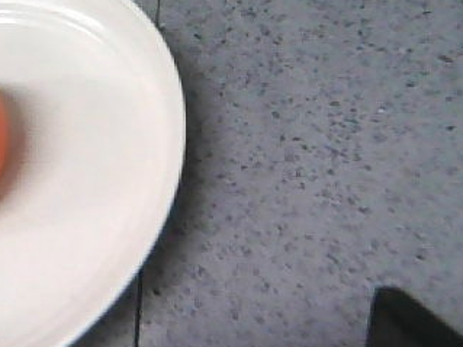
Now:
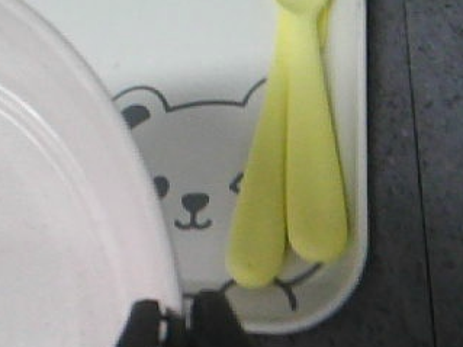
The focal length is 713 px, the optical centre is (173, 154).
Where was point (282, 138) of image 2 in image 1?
out of view
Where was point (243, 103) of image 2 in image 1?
out of view
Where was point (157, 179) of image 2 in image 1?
out of view
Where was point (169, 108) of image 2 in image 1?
out of view
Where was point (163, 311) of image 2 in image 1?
on the gripper
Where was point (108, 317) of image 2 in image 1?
out of view
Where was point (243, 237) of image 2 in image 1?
out of view
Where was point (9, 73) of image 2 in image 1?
out of view
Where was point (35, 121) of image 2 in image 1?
out of view
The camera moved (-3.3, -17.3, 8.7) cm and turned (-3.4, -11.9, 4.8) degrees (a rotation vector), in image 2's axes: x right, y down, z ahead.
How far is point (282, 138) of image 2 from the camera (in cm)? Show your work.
Match in image 1: out of view, so can't triangulate
Depth by eye ≈ 28.9 cm
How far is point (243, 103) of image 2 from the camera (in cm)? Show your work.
Match in image 1: out of view, so can't triangulate
Depth by eye ≈ 31.1 cm
